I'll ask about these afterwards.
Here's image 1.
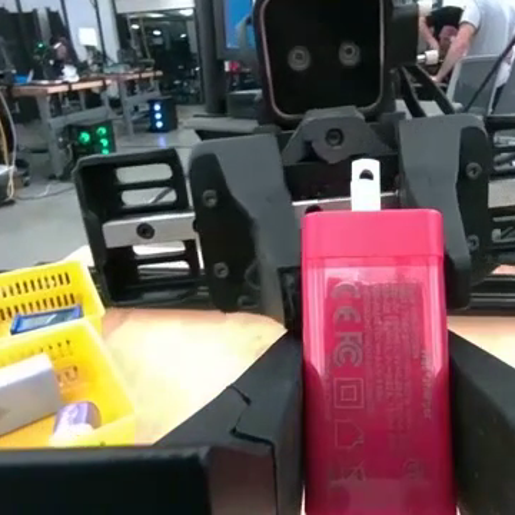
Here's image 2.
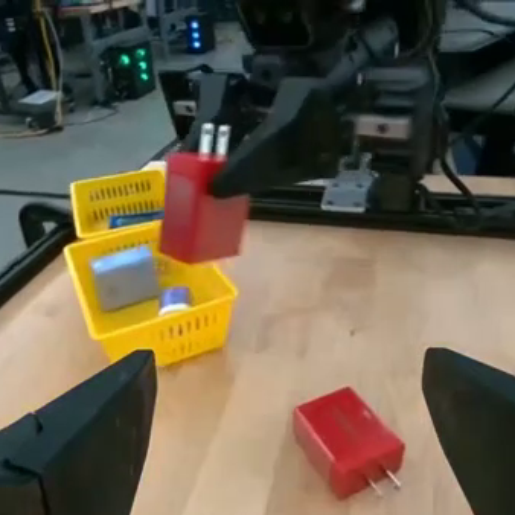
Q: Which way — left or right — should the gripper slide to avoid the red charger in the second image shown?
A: left
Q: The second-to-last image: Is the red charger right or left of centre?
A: right
